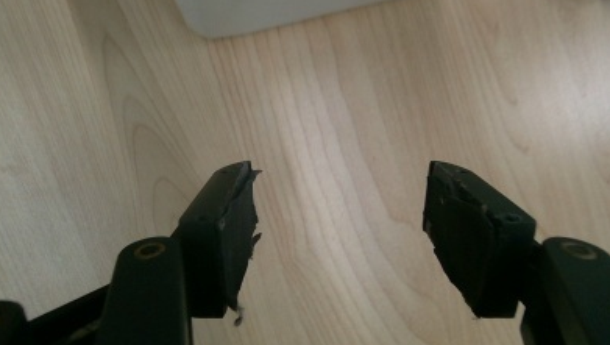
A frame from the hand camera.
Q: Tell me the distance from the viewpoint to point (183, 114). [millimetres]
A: Roughly 178 millimetres.
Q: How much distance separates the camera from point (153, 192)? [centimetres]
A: Roughly 17.8 centimetres.
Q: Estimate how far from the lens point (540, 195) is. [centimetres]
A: Roughly 22.8 centimetres.
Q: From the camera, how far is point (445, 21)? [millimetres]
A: Roughly 205 millimetres.
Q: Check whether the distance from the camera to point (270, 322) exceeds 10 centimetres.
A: Yes.
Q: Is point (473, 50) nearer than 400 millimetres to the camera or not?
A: Yes.
